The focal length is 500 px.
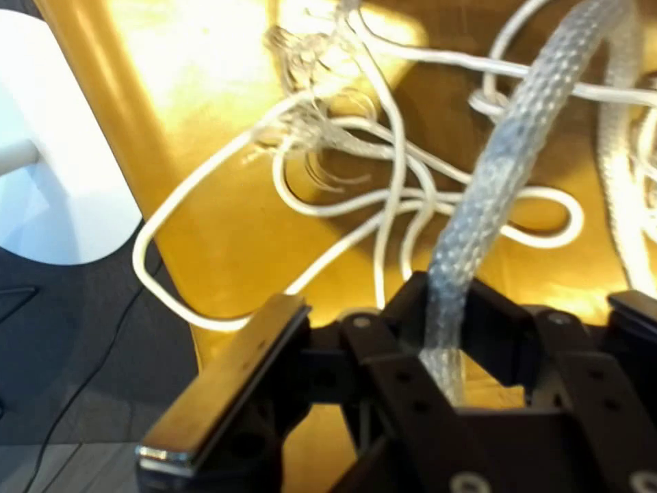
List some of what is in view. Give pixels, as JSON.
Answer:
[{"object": "thick rope", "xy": [510, 151]}]

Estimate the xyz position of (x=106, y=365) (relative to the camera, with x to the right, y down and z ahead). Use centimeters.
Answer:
(-61.1, 32.8, 141.7)

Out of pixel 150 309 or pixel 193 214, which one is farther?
pixel 150 309

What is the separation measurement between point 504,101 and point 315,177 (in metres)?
0.114

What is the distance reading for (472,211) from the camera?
0.147 meters

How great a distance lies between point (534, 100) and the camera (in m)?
0.142

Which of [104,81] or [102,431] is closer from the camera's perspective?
[104,81]

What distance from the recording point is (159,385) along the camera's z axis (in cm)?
141.0

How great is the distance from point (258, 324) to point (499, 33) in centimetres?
20.7

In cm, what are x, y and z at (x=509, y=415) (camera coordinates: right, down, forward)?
(3.4, 3.2, 9.4)

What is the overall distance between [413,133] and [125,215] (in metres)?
1.035

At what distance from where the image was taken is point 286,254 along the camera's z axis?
32.7cm

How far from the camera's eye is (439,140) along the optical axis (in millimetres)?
280

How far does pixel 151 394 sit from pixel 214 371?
1.462 meters

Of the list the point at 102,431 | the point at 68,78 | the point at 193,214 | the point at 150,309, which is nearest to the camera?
the point at 193,214

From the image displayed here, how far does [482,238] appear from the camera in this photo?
0.479 ft

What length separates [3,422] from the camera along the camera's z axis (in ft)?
5.255

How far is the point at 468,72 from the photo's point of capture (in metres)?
0.261
